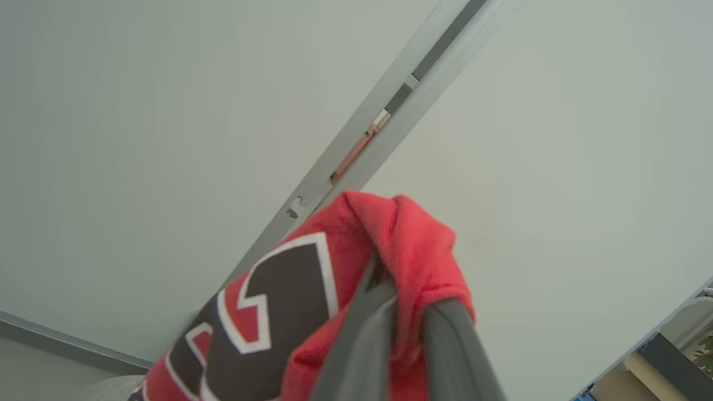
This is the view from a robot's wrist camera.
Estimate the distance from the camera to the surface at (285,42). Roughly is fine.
roughly 19 inches

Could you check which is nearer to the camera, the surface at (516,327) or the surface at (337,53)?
the surface at (337,53)

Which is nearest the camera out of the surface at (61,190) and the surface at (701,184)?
the surface at (61,190)

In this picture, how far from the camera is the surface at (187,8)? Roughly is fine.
roughly 18 inches

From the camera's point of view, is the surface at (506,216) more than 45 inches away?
nope

